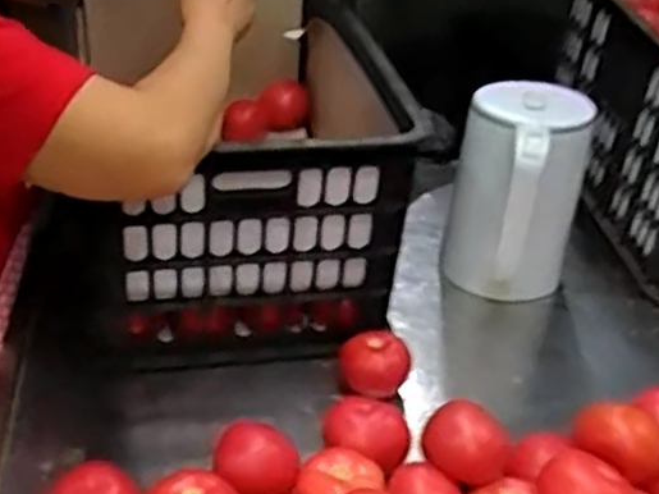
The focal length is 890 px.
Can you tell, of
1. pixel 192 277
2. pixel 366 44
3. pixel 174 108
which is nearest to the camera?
pixel 174 108

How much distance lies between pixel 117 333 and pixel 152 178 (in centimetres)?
23.1

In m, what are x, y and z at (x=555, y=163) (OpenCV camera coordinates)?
(0.237, -0.088, 0.982)

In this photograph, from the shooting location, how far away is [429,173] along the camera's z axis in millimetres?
1277

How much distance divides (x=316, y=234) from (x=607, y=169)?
54.2 cm

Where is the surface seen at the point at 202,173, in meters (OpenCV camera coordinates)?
(-0.112, -0.065, 0.787)

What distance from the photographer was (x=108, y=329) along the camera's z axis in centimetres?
87.7

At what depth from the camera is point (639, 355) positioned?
3.558 ft

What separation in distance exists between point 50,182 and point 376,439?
35.5 centimetres

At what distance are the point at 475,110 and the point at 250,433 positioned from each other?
439mm

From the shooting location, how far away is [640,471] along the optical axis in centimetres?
72.6

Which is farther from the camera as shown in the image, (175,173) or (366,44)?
(366,44)

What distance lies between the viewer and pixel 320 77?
1.20m

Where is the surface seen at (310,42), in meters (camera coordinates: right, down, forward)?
(-0.026, -0.266, 1.180)

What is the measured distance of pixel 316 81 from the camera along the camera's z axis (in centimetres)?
120.6

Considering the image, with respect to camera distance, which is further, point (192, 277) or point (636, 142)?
point (636, 142)

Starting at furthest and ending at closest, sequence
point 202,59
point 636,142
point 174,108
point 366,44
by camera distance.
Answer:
point 636,142
point 366,44
point 202,59
point 174,108

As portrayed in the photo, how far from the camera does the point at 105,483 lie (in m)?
0.69

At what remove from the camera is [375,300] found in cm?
93.8

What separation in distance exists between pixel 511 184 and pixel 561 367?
0.25 meters

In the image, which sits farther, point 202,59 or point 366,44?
point 366,44

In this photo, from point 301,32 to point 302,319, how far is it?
0.44 meters

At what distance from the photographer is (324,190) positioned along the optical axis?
83.5cm
